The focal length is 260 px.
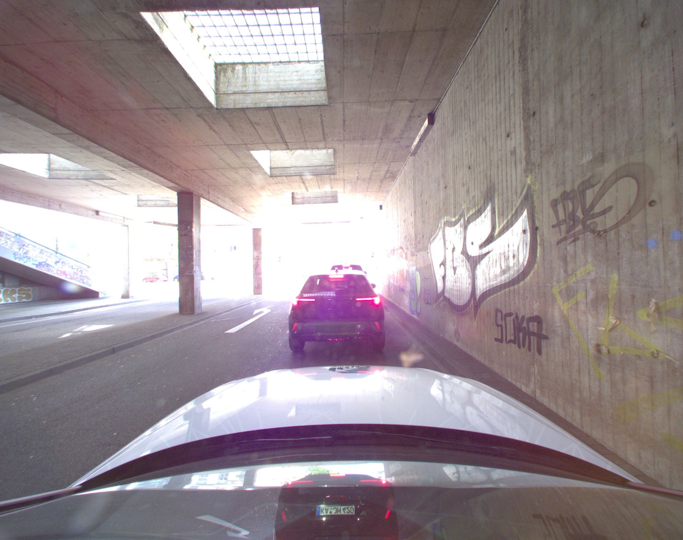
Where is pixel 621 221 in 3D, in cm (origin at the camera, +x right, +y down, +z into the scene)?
(203, -35, 189)

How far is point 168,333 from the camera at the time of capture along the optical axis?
20.7 ft

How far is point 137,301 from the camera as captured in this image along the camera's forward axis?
49.0 ft

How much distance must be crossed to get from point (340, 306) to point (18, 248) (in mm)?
16696

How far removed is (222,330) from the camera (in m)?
6.63

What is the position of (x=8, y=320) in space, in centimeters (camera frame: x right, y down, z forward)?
(-1214, 184, 917)

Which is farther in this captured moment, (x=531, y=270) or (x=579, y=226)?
(x=531, y=270)

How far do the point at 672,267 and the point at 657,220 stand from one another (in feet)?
1.04

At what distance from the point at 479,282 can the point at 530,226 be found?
4.27 ft

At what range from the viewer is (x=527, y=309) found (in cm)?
287

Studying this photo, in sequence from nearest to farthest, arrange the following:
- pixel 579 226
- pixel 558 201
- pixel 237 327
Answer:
pixel 579 226
pixel 558 201
pixel 237 327

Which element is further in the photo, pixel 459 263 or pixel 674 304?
pixel 459 263

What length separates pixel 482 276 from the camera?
12.5ft

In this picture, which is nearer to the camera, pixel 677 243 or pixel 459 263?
pixel 677 243

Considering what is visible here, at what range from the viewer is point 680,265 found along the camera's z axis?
1.57 meters

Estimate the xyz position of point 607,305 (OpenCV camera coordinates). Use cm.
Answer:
(205, 29, 200)

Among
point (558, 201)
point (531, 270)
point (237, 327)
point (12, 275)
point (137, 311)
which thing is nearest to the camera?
point (558, 201)

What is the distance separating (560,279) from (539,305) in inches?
16.1

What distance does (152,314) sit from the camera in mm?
9448

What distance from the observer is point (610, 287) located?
1985 millimetres

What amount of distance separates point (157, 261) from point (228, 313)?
49624 mm

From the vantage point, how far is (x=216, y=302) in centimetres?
1289

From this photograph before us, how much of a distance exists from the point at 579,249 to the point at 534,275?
58cm
